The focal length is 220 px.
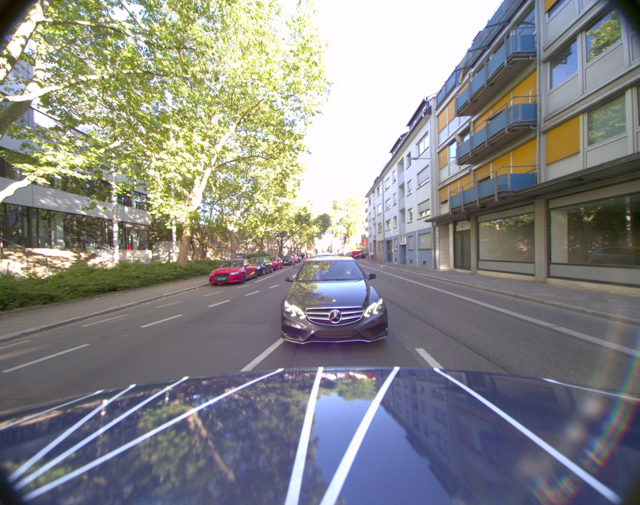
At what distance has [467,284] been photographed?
10.7 m

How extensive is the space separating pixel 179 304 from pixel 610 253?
22.1 m

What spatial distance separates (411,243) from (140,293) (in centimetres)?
2155

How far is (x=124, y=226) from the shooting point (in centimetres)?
2438

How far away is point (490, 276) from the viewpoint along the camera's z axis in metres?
11.9

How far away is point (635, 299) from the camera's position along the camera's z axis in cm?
636

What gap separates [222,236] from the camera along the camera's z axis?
5313cm

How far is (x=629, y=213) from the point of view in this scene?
482 inches

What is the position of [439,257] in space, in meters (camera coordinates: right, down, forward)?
(8.93, 0.19, 16.96)

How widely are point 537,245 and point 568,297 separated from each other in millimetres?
2795

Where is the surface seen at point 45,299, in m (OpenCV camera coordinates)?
(-8.58, 1.38, 6.99)

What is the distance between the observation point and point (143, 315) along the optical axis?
6.91m

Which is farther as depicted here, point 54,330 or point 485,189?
point 485,189

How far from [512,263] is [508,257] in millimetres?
2851

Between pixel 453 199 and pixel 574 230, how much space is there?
714 centimetres

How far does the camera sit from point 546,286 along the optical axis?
884cm

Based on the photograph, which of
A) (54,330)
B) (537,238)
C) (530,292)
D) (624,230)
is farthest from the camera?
(624,230)

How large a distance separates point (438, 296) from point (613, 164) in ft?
20.9

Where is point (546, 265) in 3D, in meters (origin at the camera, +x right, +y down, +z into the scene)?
(8.85, 0.40, 8.83)

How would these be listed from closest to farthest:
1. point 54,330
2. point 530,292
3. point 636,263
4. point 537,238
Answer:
point 54,330
point 530,292
point 537,238
point 636,263

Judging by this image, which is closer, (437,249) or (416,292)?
(416,292)

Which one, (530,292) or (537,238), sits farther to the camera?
(537,238)

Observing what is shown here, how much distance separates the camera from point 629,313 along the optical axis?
17.8 ft
